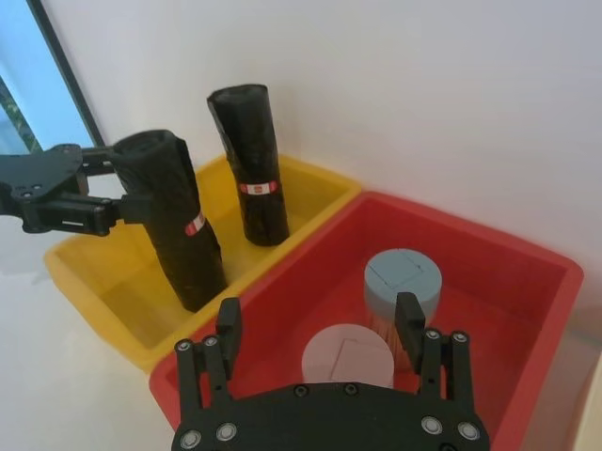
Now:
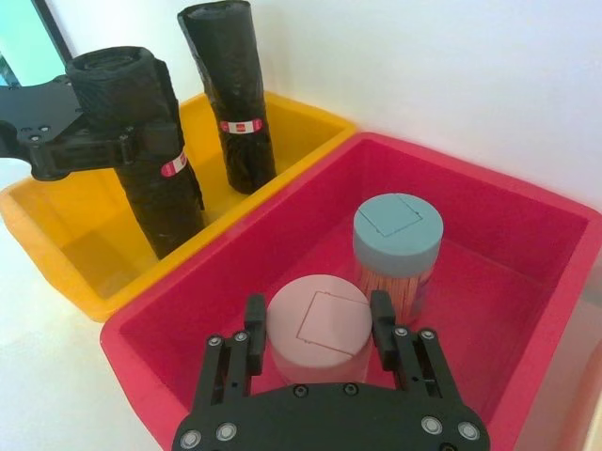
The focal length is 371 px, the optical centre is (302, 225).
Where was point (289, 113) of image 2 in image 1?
[299, 173]
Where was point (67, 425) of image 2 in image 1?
out of view
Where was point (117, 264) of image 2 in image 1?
[145, 314]
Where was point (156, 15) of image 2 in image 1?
[178, 87]
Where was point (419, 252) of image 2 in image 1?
[422, 302]
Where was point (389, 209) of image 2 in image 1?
[395, 263]
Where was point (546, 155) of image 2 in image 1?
[528, 212]
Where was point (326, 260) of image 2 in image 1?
[338, 308]
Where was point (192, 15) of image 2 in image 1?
[219, 99]
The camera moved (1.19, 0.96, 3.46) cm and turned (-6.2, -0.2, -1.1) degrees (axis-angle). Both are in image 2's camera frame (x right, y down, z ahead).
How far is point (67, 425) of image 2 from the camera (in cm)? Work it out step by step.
In image 1: out of view, so can't triangulate
Estimated depth ≈ 22.1 cm
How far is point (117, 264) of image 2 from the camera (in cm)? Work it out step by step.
In image 1: (145, 314)
Lens distortion: small
Without the rotation = (145, 314) rotated by (6.2, 0.2, 1.1) degrees = (148, 269)
Parallax in x = 148 - 117 = 31 px
Pixels from centre = 148 - 302 = -154 px
Depth = (focal length * move right - pixels from centre * move ahead) / parallax = (371 * 1.19 - (-154) * 3.46) / 31 = (441.49 - (-532.84)) / 31 = 974.33 / 31 = 31.4 cm
